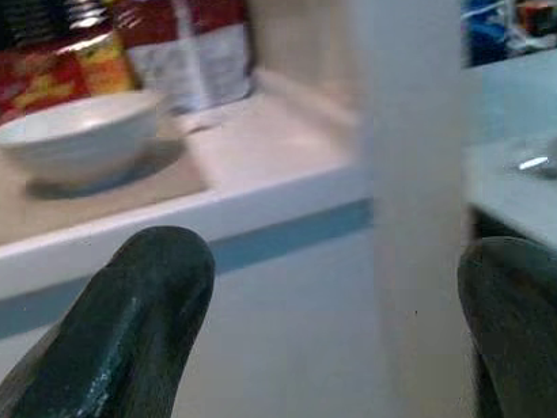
Camera-to-spot at (338, 178) range in cm? Roughly is fine.
About 41cm.
For the log: distance between the spot at (27, 379) and the spot at (363, 136) in cm? Roughly is fine.
About 36cm.
How far is the spot at (226, 34) to the spot at (86, 368) in cm? Roughly is fine.
About 65cm.
is the spot at (127, 330) closer than 3cm to the camera
Nope.
Which is nearer to us in this shot, the spot at (65, 137) or the spot at (27, 379)?
The spot at (27, 379).
Of the spot at (363, 136) and the spot at (226, 34), which lies nearer to the camera?
The spot at (363, 136).
